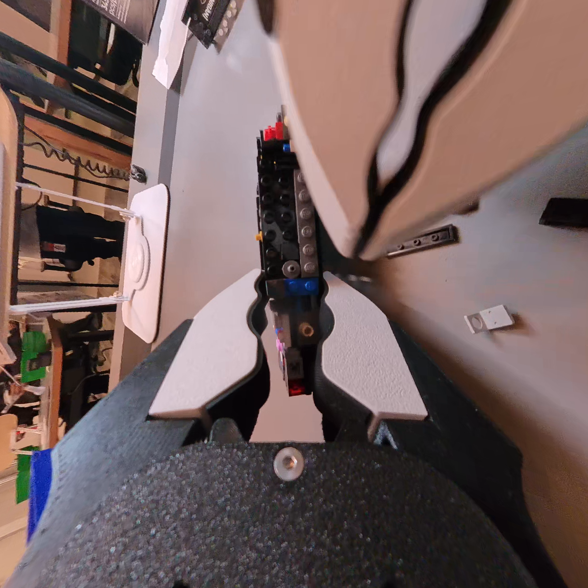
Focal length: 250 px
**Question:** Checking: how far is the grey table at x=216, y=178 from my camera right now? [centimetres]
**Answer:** 25.4 cm

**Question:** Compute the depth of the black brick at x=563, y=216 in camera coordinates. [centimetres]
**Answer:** 8.7 cm

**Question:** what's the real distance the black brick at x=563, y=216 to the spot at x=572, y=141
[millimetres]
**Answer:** 29 mm

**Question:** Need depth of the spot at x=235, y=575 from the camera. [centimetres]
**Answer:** 3.7 cm

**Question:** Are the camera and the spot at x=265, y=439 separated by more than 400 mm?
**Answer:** Nope

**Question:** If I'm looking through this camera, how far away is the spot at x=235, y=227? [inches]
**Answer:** 9.0 in

